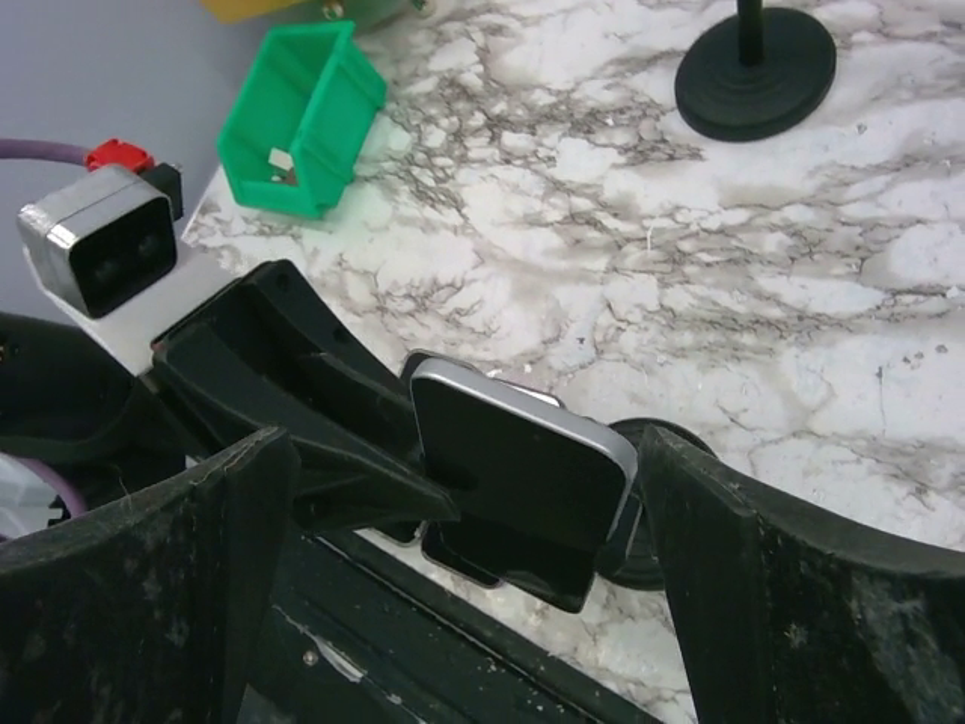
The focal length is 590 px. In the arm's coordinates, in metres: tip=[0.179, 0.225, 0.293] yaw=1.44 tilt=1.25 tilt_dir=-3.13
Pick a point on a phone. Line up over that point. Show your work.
Phone: at (528, 466)
Where the gripper would land: (529, 473)
Gap right in the image: about 0.000 m
Gap up in the image: about 0.001 m
Image right, in the arm's axes = (cos(yaw), sin(yaw)) = (cos(1.44), sin(1.44)) = (0.130, 0.991)
Image up, in the arm's axes = (-sin(yaw), cos(yaw)) = (-0.991, 0.130)
Move = gap right * image right + gap up * image up = 0.000 * (0.130, 0.991) + 0.001 * (-0.991, 0.130) = (-0.001, 0.000) m
Goal = tip + move = (0.179, 0.225) + (-0.001, 0.000) = (0.178, 0.225) m
Length of the move = sqrt((-0.001)^2 + 0.000^2) = 0.001 m
Lined up before moving (within 0.02 m)? 0.001 < 0.02, so yes
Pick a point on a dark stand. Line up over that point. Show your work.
Dark stand: at (759, 71)
Where the gripper would land: (529, 473)
Gap right in the image: about 0.116 m
Gap up in the image: about 0.318 m
Image right, in the arm's axes = (cos(yaw), sin(yaw)) = (cos(1.44), sin(1.44)) = (0.130, 0.991)
Image up, in the arm's axes = (-sin(yaw), cos(yaw)) = (-0.991, 0.130)
Move = gap right * image right + gap up * image up = 0.116 * (0.130, 0.991) + 0.318 * (-0.991, 0.130) = (-0.300, 0.156) m
Goal = tip + move = (0.179, 0.225) + (-0.300, 0.156) = (-0.121, 0.381) m
Length of the move = sqrt((-0.300)^2 + 0.156^2) = 0.338 m
Lined up before moving (within 0.02 m)? 0.338 >= 0.02, so no
